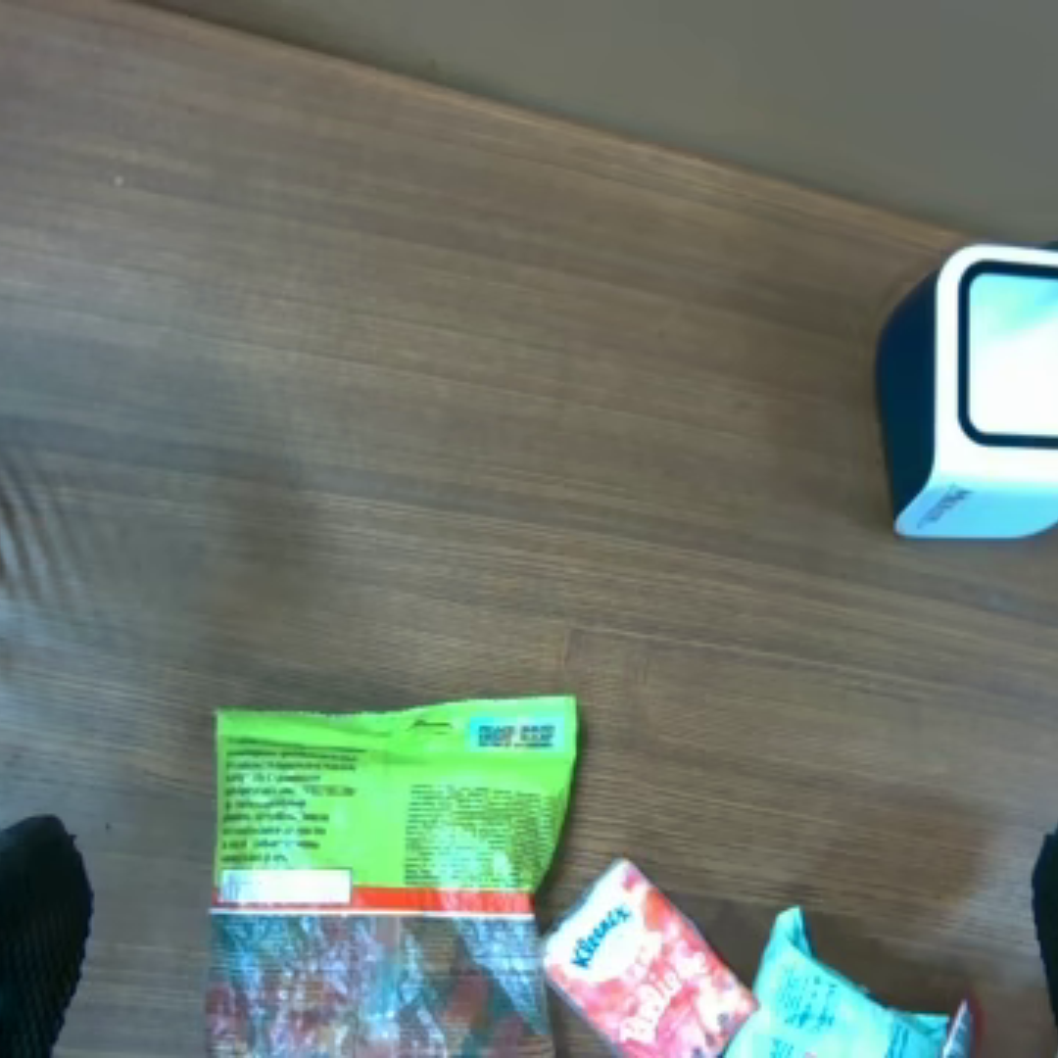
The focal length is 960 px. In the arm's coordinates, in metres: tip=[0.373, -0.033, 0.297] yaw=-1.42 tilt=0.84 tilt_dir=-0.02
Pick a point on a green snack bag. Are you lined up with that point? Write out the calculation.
Green snack bag: at (392, 809)
Going straight down, the gripper lands at: (420, 890)
Gap right in the image ≈ -0.012 m
Gap up in the image ≈ 0.029 m
Image right, in the arm's axes = (cos(yaw), sin(yaw)) = (cos(-1.42), sin(-1.42)) = (0.150, -0.989)
Image up, in the arm's axes = (-sin(yaw), cos(yaw)) = (0.989, 0.150)
Move = gap right × image right + gap up × image up = -0.012 × (0.150, -0.989) + 0.029 × (0.989, 0.150) = (0.027, 0.016) m
New position = tip + move = (0.373, -0.033) + (0.027, 0.016) = (0.400, -0.017) m
Distance to move = √(0.027² + 0.016²) = 0.031 m
Lined up (within 0.02 m)? 0.031 ≥ 0.02, so no
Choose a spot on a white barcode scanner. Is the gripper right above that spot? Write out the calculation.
White barcode scanner: at (991, 342)
Going straight down, the gripper lands at: (420, 890)
Gap right in the image ≈ 0.239 m
Gap up in the image ≈ 0.233 m
Image right, in the arm's axes = (cos(yaw), sin(yaw)) = (cos(-1.42), sin(-1.42)) = (0.150, -0.989)
Image up, in the arm's axes = (-sin(yaw), cos(yaw)) = (0.989, 0.150)
Move = gap right × image right + gap up × image up = 0.239 × (0.150, -0.989) + 0.233 × (0.989, 0.150) = (0.266, -0.201) m
New position = tip + move = (0.373, -0.033) + (0.266, -0.201) = (0.639, -0.234) m
Distance to move = √(0.266² + (-0.201)²) = 0.333 m
Lined up (within 0.02 m)? 0.333 ≥ 0.02, so no
